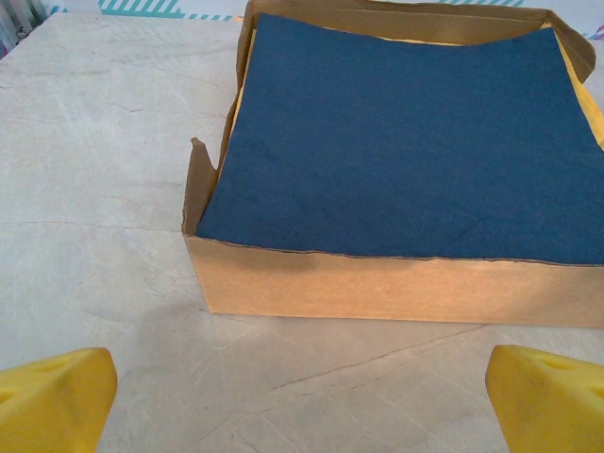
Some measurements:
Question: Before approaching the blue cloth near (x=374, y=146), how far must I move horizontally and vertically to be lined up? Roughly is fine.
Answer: Right 4cm, up 3cm.

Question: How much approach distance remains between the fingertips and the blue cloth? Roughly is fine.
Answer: 12cm.

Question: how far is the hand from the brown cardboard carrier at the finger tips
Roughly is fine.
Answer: 5cm.

